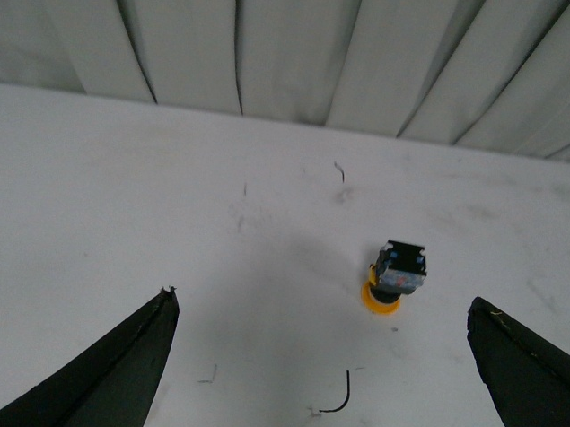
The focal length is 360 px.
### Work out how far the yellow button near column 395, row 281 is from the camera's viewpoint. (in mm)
294 mm

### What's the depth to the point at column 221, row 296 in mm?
333 mm

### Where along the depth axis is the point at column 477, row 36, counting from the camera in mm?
369 mm

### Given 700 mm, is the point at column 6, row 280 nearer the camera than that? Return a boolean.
true

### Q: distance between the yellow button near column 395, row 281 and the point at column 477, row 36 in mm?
273 mm

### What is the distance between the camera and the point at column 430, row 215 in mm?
428 mm

